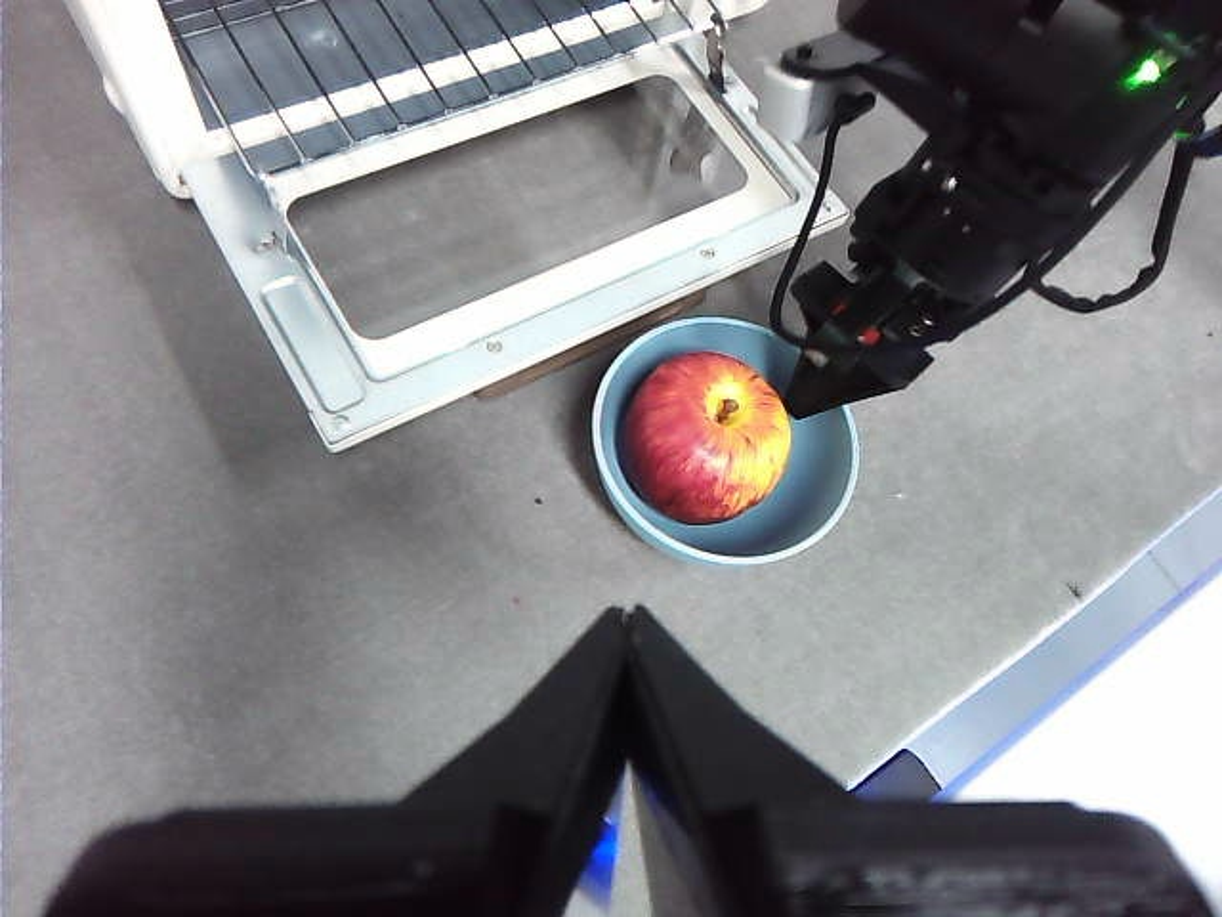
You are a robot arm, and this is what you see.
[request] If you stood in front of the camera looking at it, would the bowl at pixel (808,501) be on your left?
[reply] yes
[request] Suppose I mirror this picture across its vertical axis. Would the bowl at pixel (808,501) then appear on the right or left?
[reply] left
